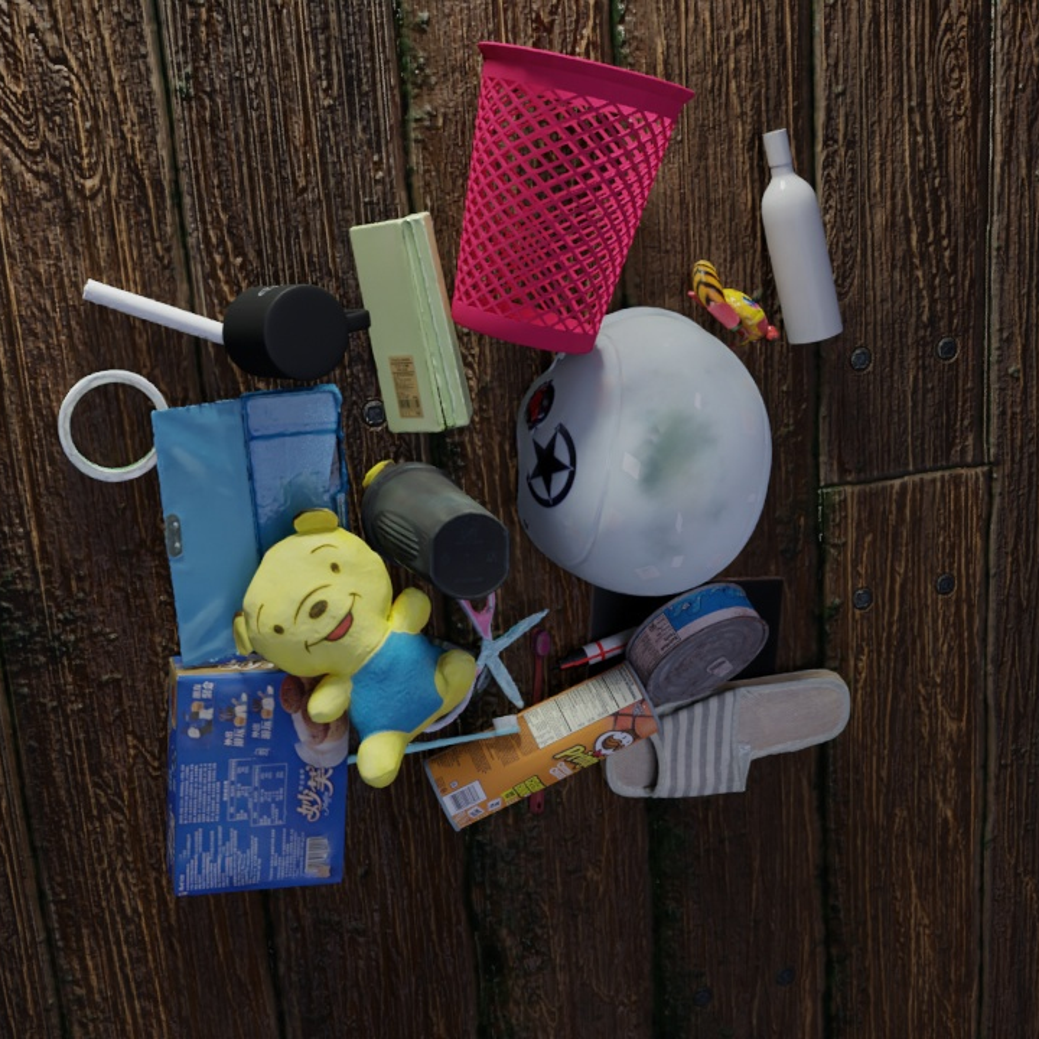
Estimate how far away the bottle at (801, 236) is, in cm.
124.6
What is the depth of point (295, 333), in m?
1.08
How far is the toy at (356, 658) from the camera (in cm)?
113.3
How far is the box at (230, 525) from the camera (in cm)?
116.6
